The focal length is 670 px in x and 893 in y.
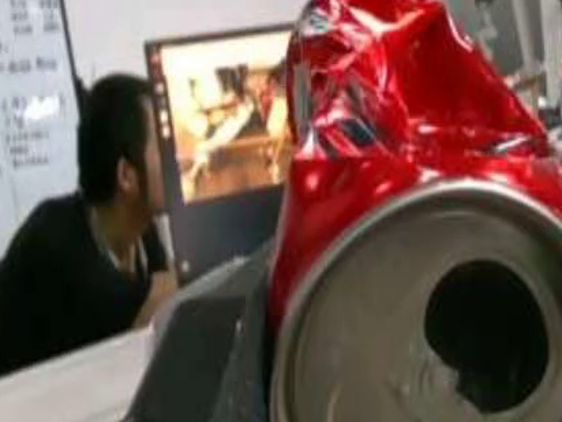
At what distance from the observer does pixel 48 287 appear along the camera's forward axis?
62.60 inches

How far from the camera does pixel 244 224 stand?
1394 millimetres

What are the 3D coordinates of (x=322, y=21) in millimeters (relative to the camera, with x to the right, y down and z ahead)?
(10, -31, 147)

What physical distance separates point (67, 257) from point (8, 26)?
4.404ft

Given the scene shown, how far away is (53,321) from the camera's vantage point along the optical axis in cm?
158.5

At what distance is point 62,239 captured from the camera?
1.613 m

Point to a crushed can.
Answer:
(433, 273)

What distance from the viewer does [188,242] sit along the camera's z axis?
1353mm

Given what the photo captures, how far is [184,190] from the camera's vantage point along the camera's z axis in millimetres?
1360

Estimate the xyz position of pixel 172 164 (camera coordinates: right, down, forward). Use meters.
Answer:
(-0.206, -0.068, 1.353)

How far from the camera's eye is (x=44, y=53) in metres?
2.784

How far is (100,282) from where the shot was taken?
159.3 cm
